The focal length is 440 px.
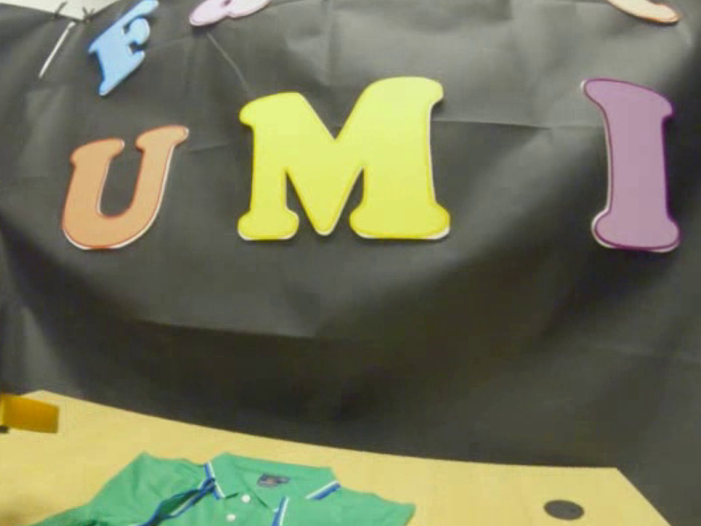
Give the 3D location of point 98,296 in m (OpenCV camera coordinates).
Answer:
(-0.501, 0.053, 0.743)

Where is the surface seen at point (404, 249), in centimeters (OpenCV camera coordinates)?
(7.9, -2.5, 62.7)

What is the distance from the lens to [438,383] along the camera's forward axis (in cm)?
60.6

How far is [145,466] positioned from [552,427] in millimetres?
592

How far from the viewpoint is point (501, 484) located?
18.43 inches

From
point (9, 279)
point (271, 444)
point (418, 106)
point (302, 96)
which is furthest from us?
point (9, 279)

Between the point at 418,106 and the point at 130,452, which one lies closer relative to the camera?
the point at 130,452

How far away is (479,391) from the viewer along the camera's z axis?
23.18 inches

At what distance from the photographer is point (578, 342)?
1.805 feet

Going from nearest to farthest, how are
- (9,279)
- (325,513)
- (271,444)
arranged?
1. (325,513)
2. (271,444)
3. (9,279)

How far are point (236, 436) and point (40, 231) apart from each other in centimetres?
71.0

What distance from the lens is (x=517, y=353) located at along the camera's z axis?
1.892ft

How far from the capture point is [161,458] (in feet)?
1.542

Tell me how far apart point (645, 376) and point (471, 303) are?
30.7 centimetres

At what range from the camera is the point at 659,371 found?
0.497 m

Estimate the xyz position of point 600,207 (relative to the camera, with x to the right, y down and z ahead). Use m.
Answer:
(0.361, -0.113, 0.538)

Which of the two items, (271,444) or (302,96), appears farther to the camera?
(302,96)

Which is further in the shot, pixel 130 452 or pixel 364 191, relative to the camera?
pixel 364 191

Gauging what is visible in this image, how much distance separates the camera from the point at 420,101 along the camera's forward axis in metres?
0.643

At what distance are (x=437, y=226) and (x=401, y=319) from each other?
165 millimetres

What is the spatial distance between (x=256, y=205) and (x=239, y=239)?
7.3 cm

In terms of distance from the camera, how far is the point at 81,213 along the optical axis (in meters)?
0.785

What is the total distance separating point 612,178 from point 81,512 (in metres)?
0.836
